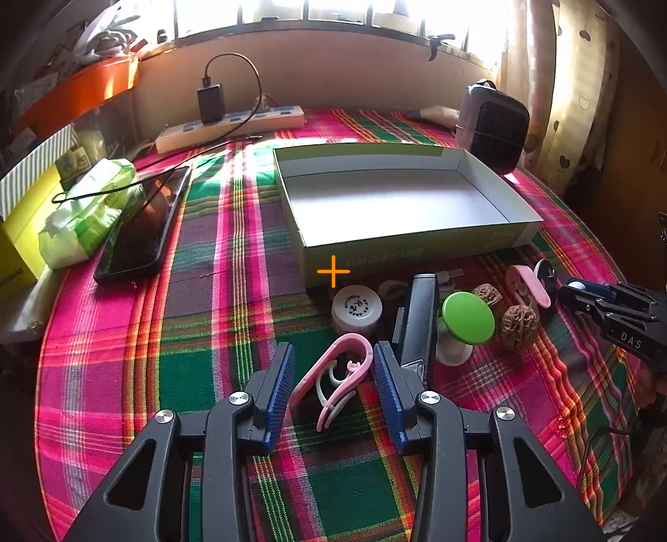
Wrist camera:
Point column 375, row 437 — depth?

4.4 inches

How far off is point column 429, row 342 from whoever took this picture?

4.4 inches

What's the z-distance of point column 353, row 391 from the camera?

4.6 inches

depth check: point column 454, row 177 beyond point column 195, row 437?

Yes

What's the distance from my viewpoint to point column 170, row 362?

5.0 inches

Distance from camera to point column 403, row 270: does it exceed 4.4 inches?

Yes

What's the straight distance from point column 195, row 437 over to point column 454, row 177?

13.8 inches

